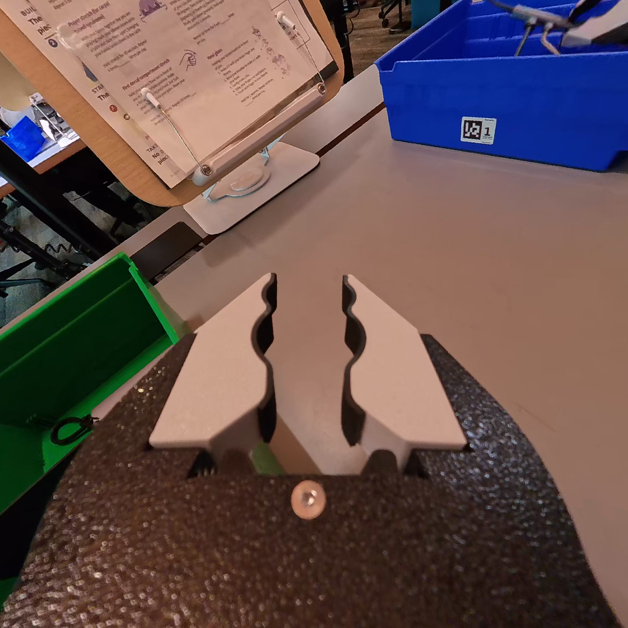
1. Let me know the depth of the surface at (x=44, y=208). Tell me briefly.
Looks like 57.0 cm.
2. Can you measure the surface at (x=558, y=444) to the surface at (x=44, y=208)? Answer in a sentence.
It's about 86.5 cm.
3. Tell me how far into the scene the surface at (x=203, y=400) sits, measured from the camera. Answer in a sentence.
That's 7.2 cm.
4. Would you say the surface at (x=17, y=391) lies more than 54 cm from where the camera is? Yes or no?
No.
